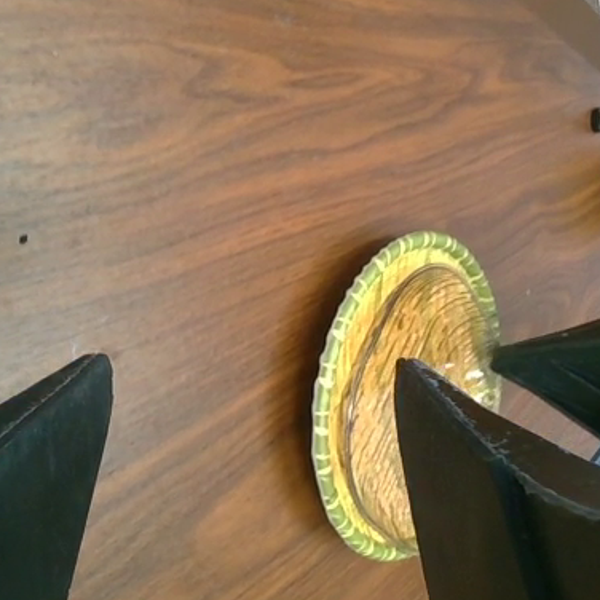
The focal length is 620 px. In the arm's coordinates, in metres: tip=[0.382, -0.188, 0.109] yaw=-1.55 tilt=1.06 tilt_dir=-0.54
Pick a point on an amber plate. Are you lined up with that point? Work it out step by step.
Amber plate: pixel (420, 302)
Spot straight below the gripper: (70, 335)
Error right in the picture ≈ 0.199 m
Error up in the picture ≈ 0.004 m
Picture right, in the arm's axes = (cos(yaw), sin(yaw)) = (cos(-1.55), sin(-1.55)) = (0.021, -1.000)
Picture up, in the arm's axes = (-sin(yaw), cos(yaw)) = (1.000, 0.021)
Move = error right · picture right + error up · picture up = 0.199 · (0.021, -1.000) + 0.004 · (1.000, 0.021) = (0.008, -0.199) m
Target = tip + move = (0.382, -0.188) + (0.008, -0.199) = (0.390, -0.387) m
Distance to move = √(0.008² + (-0.199)²) = 0.199 m
Lined up (within 0.02 m)? 0.199 ≥ 0.02, so no
